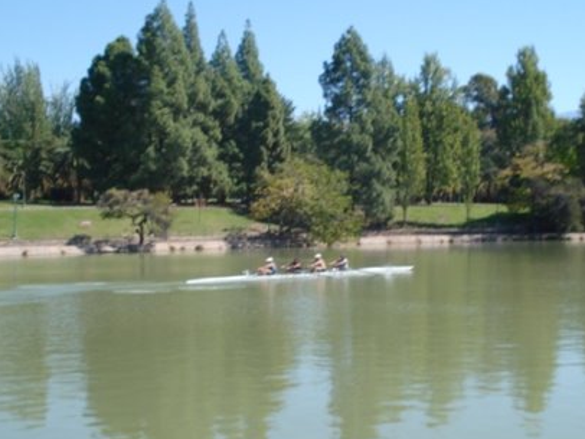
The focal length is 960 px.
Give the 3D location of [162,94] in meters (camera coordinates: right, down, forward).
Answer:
(-8.50, -8.19, 62.96)

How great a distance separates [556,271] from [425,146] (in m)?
34.0

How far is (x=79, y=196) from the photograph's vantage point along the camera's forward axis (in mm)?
73966

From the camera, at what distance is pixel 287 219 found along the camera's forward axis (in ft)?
190

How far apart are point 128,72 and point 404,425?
5551 centimetres

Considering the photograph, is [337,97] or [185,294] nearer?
[185,294]

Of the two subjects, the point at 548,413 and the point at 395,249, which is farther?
the point at 395,249

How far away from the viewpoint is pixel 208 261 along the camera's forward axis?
46946mm

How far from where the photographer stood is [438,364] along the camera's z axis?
57.8 ft

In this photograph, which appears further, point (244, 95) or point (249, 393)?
point (244, 95)

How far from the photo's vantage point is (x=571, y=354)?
60.6 feet

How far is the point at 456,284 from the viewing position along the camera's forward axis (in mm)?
33220

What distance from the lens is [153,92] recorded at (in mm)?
62765

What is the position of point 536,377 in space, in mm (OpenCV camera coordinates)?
(4205, 2731, 16273)

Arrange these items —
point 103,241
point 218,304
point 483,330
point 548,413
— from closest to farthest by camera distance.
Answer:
point 548,413 < point 483,330 < point 218,304 < point 103,241

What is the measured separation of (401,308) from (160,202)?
3094cm

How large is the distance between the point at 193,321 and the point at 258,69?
57.7 m

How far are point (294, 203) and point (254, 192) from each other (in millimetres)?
10606

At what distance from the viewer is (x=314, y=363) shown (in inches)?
720

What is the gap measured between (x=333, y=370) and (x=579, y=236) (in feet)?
162

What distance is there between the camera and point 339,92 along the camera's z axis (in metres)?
65.3

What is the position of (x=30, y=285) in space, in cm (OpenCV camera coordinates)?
(-917, 233, 3406)

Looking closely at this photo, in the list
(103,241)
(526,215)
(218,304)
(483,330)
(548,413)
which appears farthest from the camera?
(526,215)
